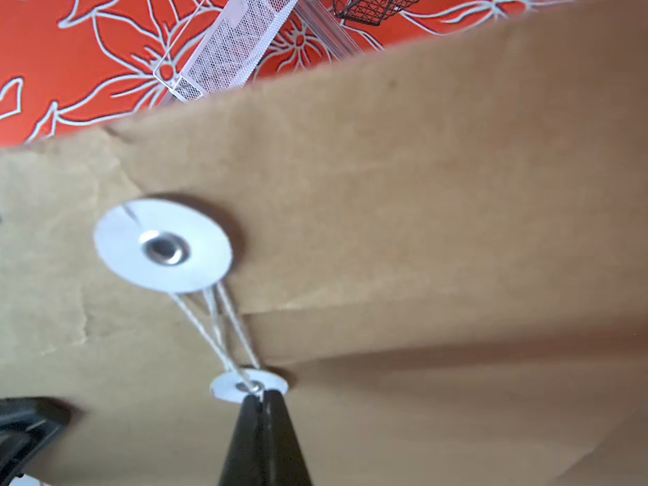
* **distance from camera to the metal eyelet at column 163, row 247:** 3 in
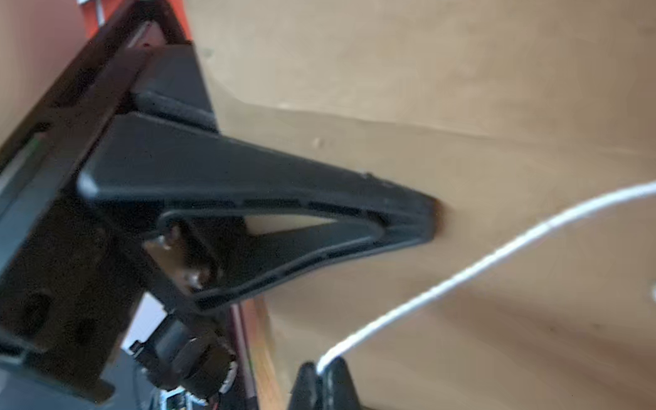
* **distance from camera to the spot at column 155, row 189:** 4 in
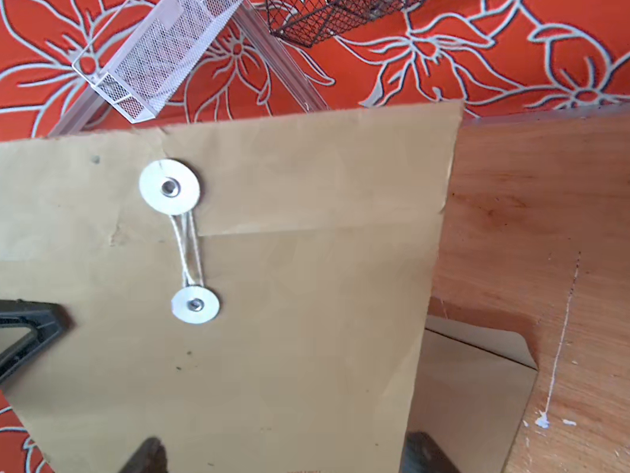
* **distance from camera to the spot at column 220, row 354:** 9 in
